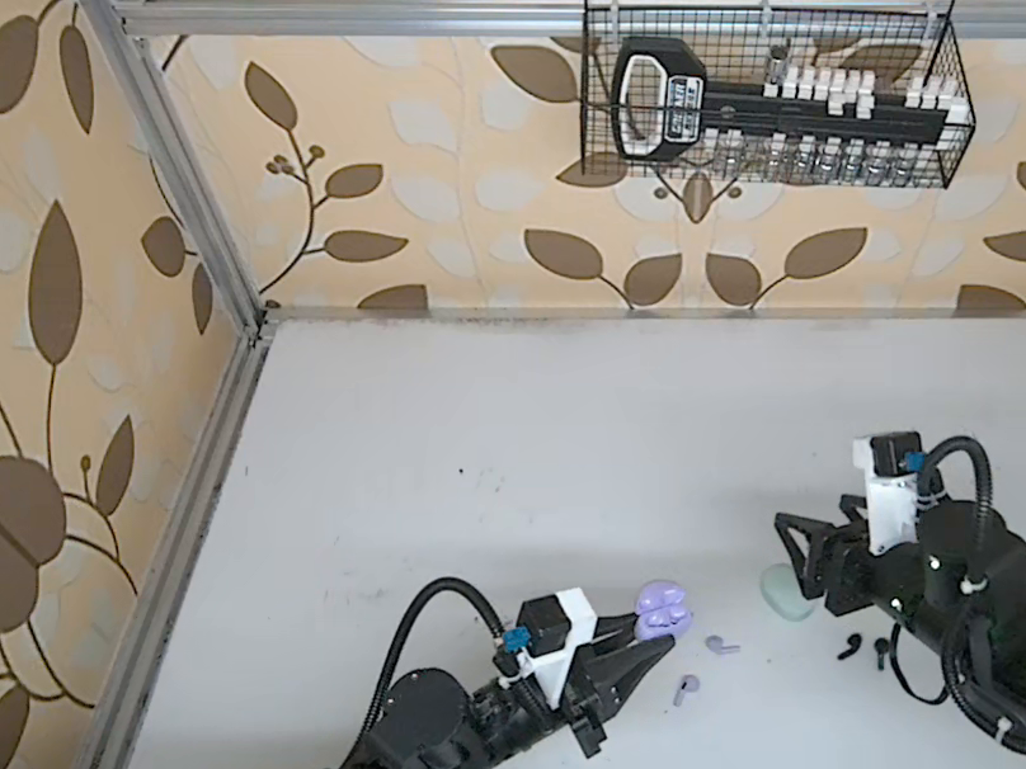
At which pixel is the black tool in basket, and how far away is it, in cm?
(666, 105), 85.4 cm
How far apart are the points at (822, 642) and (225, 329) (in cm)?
85.7
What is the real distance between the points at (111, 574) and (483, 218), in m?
0.568
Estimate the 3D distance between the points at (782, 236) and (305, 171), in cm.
58.0
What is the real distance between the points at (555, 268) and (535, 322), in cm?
7.6
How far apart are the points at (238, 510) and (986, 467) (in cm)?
83.0
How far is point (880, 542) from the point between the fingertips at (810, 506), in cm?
10.4
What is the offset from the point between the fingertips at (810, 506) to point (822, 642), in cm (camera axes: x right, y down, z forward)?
3.5, 15.0, 12.8
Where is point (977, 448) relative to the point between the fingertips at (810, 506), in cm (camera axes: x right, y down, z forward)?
6.4, -6.0, -22.0
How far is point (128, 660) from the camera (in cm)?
97.9
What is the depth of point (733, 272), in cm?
122.0
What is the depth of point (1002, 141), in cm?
106.1
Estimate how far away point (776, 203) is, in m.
1.131
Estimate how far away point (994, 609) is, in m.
0.601
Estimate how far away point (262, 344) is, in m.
1.220
